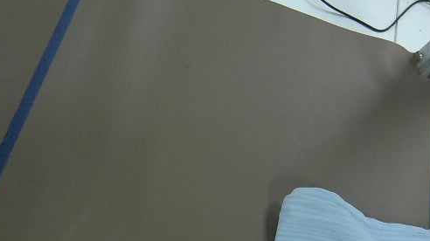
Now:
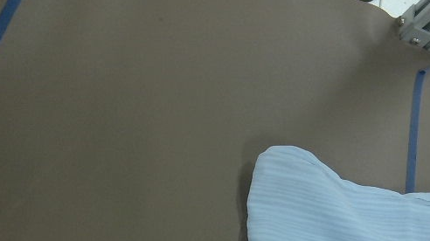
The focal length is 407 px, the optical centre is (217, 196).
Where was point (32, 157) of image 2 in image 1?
[69, 206]
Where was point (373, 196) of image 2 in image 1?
[398, 233]
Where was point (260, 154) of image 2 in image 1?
[286, 196]
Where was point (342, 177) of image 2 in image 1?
[366, 215]
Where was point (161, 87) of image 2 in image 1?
[188, 133]
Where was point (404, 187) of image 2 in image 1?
[427, 221]
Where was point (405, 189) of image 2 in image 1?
[429, 224]
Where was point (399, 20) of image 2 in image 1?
[417, 55]
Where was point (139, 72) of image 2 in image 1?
[167, 118]
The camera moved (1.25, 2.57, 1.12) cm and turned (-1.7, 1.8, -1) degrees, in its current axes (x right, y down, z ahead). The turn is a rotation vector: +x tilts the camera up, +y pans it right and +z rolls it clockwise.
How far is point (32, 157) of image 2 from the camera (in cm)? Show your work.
Same point in image 1: (69, 206)
Lens distortion: small
With the camera's turn undone = (69, 206) rotated by (1.7, -1.8, 1) degrees = (54, 191)
Shift in y = 191 - 157 = 34 px
Pixels from centre = 191 - 196 = -5 px
Depth = (focal length * move down - pixels from centre * move ahead) / shift = (407 * 2.57 - (-5) * 1.12) / 34 = (1045.99 - (-5.6)) / 34 = 1051.59 / 34 = 30.9 cm
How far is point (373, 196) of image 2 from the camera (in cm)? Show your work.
Same point in image 1: (398, 233)
Lens distortion: small
With the camera's turn undone = (398, 233) rotated by (1.7, -1.8, 1) degrees = (382, 223)
Shift in y = 223 - 196 = 27 px
Pixels from centre = 223 - 196 = 27 px
Depth = (focal length * move down - pixels from centre * move ahead) / shift = (407 * 2.57 - 27 * 1.12) / 27 = (1045.99 - 30.24) / 27 = 1015.75 / 27 = 37.6 cm
